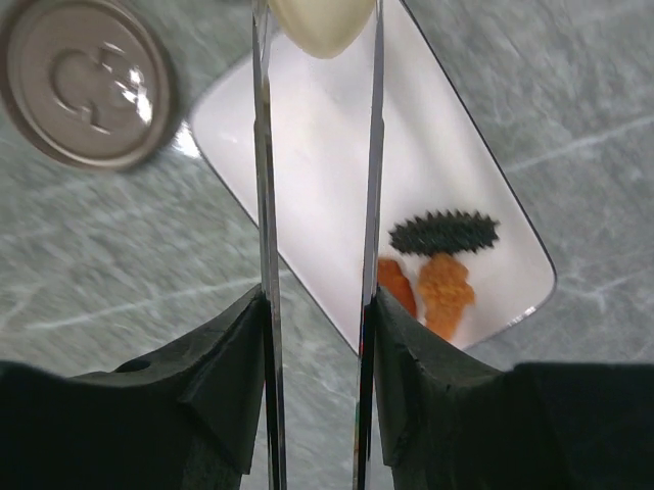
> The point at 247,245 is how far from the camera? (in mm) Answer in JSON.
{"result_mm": 312}
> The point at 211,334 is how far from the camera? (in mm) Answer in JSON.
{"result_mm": 96}
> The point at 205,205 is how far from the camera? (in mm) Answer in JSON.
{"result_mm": 303}
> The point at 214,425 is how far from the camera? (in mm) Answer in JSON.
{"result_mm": 76}
